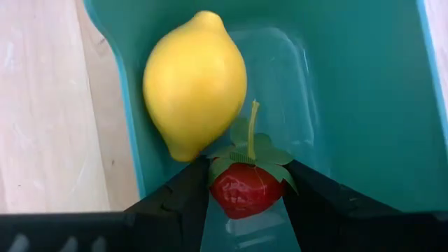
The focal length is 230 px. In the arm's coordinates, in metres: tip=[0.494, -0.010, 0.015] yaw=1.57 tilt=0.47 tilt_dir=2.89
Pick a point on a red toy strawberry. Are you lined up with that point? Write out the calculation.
Red toy strawberry: pixel (249, 175)
Spot straight below the gripper: (246, 167)
Gap right in the image ≈ -0.005 m
Gap up in the image ≈ -0.001 m
Image right, in the arm's axes = (cos(yaw), sin(yaw)) = (cos(1.57), sin(1.57)) = (0.001, 1.000)
Image up, in the arm's axes = (-sin(yaw), cos(yaw)) = (-1.000, 0.001)
Move = gap right × image right + gap up × image up = -0.005 × (0.001, 1.000) + (-0.001) × (-1.000, 0.001) = (0.001, -0.005) m
New position = tip + move = (0.494, -0.010) + (0.001, -0.005) = (0.495, -0.015) m
Distance to move = √(0.001² + (-0.005)²) = 0.005 m
Lined up (within 0.02 m)? 0.005 < 0.02, so yes
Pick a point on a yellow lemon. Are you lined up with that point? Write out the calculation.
Yellow lemon: pixel (194, 79)
Spot straight below the gripper: (246, 167)
Gap right in the image ≈ -0.025 m
Gap up in the image ≈ 0.035 m
Image right, in the arm's axes = (cos(yaw), sin(yaw)) = (cos(1.57), sin(1.57)) = (0.001, 1.000)
Image up, in the arm's axes = (-sin(yaw), cos(yaw)) = (-1.000, 0.001)
Move = gap right × image right + gap up × image up = -0.025 × (0.001, 1.000) + 0.035 × (-1.000, 0.001) = (-0.035, -0.025) m
New position = tip + move = (0.494, -0.010) + (-0.035, -0.025) = (0.459, -0.035) m
Distance to move = √((-0.035)² + (-0.025)²) = 0.043 m
Lined up (within 0.02 m)? 0.043 ≥ 0.02, so no
